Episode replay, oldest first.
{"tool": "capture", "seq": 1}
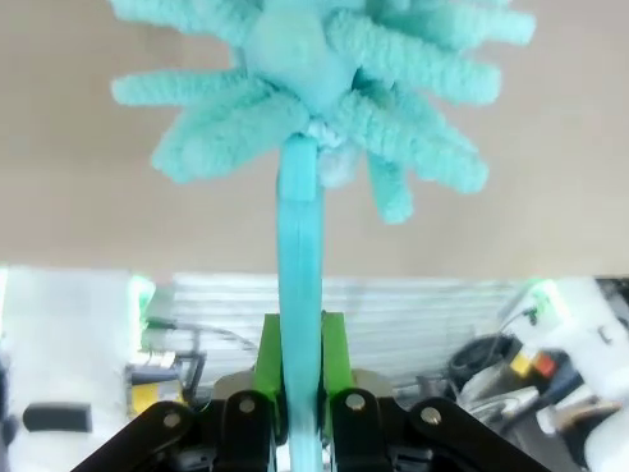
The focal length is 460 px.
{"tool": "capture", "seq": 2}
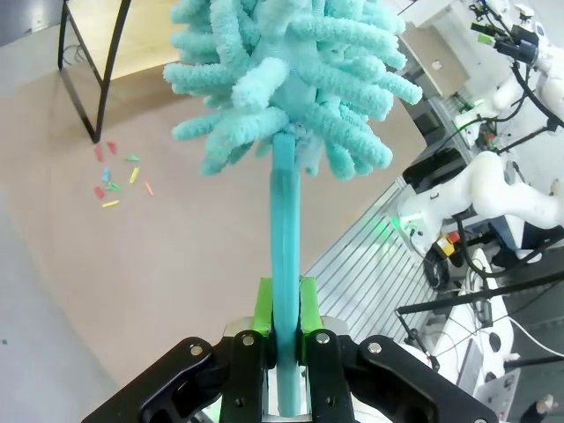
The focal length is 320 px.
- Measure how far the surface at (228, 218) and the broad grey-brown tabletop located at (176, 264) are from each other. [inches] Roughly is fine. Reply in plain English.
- I get 5 inches.
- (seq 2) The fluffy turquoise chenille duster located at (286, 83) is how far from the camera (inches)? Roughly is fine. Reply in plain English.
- Looks like 4 inches.
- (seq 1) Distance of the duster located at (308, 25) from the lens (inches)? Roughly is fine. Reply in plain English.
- I'd say 4 inches.
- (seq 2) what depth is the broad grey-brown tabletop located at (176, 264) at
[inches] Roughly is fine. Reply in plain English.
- About 20 inches.
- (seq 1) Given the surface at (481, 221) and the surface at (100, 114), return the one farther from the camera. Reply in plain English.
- The surface at (481, 221) is the more distant one.
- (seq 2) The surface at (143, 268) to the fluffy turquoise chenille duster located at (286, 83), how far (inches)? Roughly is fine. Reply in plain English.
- Estimated: 18 inches.
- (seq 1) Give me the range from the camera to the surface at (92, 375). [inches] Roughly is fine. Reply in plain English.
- 14 inches.
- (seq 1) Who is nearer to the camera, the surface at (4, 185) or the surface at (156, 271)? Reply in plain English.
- Closer: the surface at (4, 185)
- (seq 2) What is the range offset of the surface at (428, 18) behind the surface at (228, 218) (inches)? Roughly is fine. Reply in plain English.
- by 51 inches
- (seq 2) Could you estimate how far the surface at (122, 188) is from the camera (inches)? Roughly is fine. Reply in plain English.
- Approximately 19 inches.
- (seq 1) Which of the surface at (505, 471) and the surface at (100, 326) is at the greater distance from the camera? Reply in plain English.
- The surface at (100, 326), I'd say.
